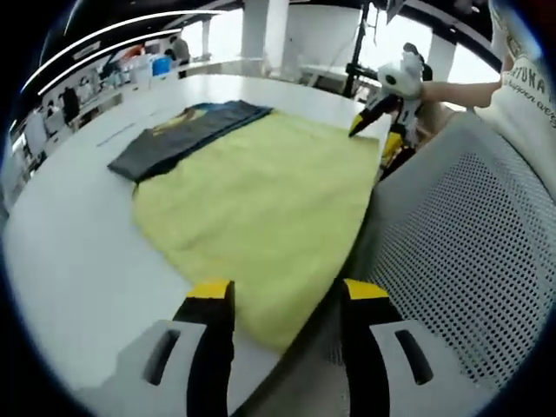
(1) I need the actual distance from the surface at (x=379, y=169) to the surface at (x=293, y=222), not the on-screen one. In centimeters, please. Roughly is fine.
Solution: Approximately 18 centimeters.
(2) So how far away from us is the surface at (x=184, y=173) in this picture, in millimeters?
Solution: It's about 209 millimeters away.
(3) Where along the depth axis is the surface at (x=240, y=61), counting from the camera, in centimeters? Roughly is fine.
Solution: It's 239 centimeters away.
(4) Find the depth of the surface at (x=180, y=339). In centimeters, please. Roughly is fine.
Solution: It's roughly 5 centimeters from the lens.
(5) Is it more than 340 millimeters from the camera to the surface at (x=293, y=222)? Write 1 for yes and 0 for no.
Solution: 0
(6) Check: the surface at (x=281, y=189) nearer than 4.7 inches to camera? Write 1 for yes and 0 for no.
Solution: 0
